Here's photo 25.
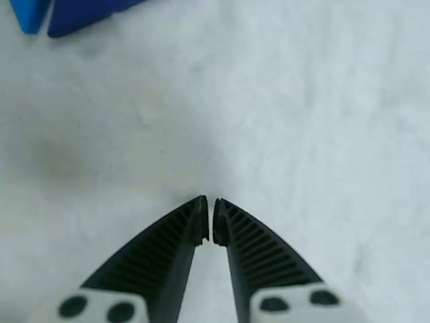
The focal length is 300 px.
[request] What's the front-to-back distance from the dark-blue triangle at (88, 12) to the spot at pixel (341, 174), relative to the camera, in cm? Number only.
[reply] 2.5
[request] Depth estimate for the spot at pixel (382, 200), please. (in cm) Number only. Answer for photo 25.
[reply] 12.8
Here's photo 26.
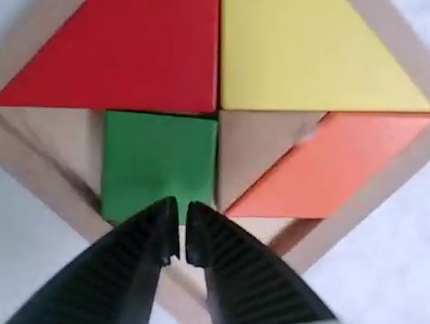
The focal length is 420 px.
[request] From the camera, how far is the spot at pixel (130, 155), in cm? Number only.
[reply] 13.4
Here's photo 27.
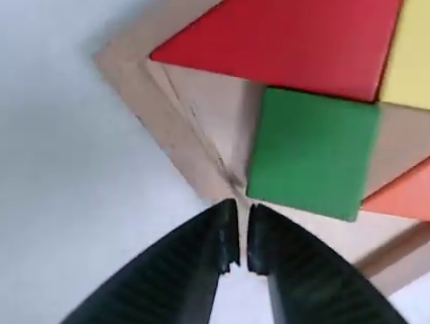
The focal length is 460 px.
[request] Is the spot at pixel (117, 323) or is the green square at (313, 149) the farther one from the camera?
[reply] green square at (313, 149)
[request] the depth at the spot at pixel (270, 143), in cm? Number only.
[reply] 14.5
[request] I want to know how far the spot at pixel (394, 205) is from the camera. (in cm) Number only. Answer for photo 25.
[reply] 12.8
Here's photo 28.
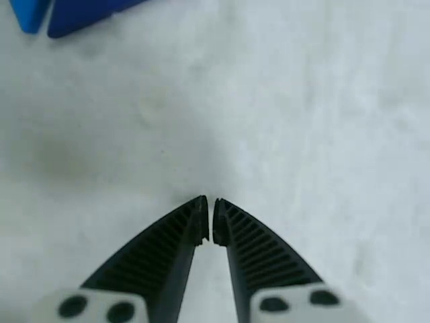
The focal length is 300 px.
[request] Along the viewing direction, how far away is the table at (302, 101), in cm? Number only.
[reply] 11.2
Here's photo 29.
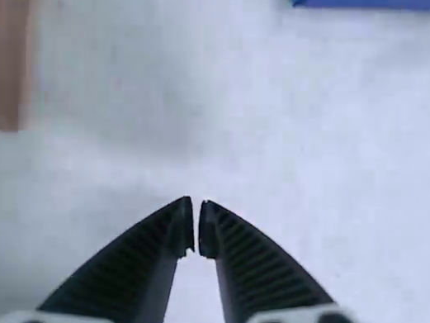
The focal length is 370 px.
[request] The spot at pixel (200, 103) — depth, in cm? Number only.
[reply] 13.5
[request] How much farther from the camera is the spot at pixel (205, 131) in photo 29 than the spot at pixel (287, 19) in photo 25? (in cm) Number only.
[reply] 3.7
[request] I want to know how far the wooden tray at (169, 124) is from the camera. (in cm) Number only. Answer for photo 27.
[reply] 15.1
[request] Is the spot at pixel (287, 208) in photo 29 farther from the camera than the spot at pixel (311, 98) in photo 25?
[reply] yes
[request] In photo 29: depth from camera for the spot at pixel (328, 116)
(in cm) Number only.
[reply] 13.7
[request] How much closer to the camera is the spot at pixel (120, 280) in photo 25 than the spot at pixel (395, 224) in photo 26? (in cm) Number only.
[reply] 8.6
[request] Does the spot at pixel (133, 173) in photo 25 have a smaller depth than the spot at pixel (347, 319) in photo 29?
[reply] no
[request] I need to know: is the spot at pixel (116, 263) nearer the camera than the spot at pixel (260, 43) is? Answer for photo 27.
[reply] no
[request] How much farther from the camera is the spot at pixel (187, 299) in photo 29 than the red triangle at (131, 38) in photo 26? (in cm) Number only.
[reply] 4.7
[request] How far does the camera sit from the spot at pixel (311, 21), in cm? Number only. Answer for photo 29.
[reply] 12.5
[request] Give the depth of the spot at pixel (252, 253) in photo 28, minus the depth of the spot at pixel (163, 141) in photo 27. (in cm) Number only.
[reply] -5.8
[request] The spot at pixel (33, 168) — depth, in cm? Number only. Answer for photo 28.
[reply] 12.4
